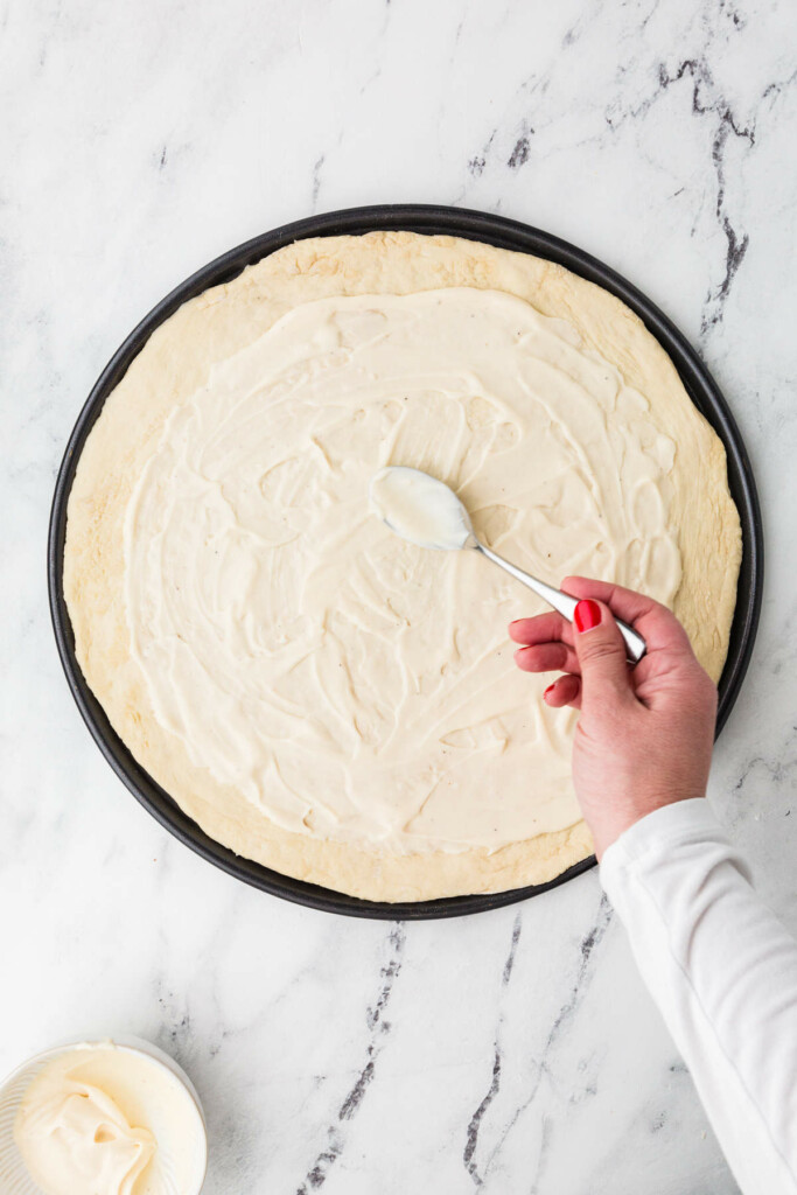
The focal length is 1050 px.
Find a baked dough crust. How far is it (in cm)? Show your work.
Location: (236, 333)
Endpoints: (135, 753), (608, 294)
Size in pixels = sqrt((608 - 135)**2 + (753 - 294)**2) = 659 px
Actual size ~ 35.0 cm
Distance from the camera = focal length * actual size / size in pixels = 1050 * 35.0 / 659 = 55.8 cm
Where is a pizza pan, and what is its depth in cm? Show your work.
Location: (406, 224)
Endpoints: (144, 802), (612, 271)
Size in pixels = sqrt((612 - 144)**2 + (802 - 271)**2) = 708 px
Actual size ~ 38.0 cm
Distance from the camera = focal length * actual size / size in pixels = 1050 * 38.0 / 708 = 56.4 cm
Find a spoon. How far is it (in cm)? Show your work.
Location: (455, 532)
Endpoints: (371, 480), (644, 651)
Size in pixels = sqrt((644 - 371)**2 + (651 - 480)**2) = 322 px
Actual size ~ 16.4 cm
Distance from the camera = focal length * actual size / size in pixels = 1050 * 16.4 / 322 = 53.5 cm
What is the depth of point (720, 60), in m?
0.57
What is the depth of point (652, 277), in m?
0.57
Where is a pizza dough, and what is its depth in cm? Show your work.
Location: (347, 610)
Endpoints: (212, 836), (552, 266)
Size in pixels = sqrt((552 - 212)**2 + (836 - 266)**2) = 664 px
Actual size ~ 34.8 cm
Distance from the camera = focal length * actual size / size in pixels = 1050 * 34.8 / 664 = 55.0 cm
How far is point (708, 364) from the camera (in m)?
0.57
